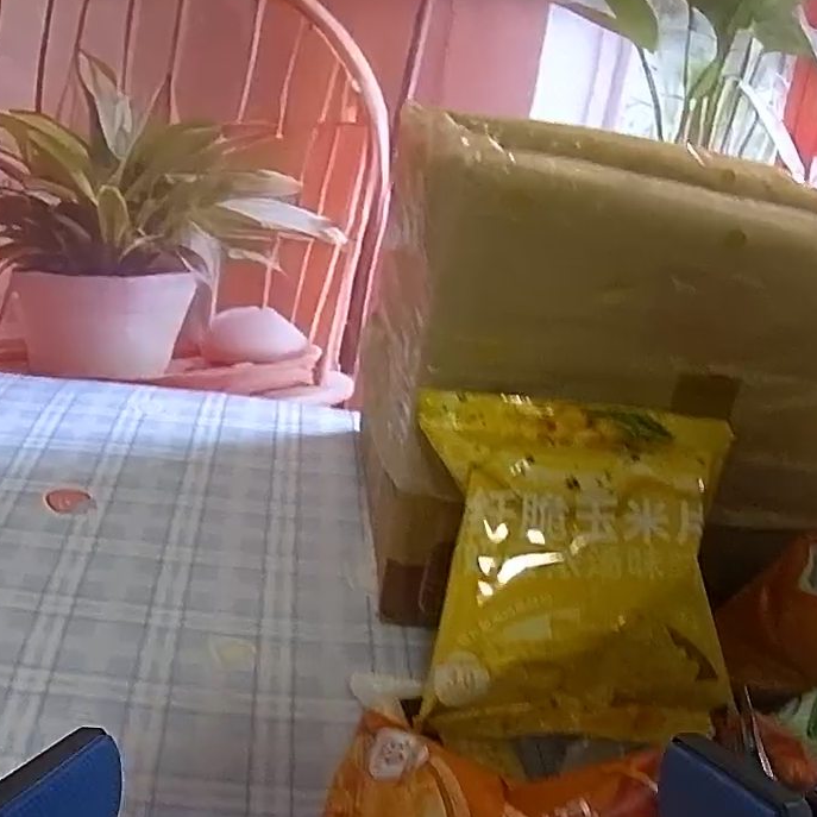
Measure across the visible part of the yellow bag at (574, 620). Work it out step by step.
Physical span ≈ 12.6 cm
Endpoints: (574, 404), (574, 739)
Apparent span = 739 − 404 = 335 px
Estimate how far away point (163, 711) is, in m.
0.343
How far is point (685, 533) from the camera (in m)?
0.302
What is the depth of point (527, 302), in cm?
32.4
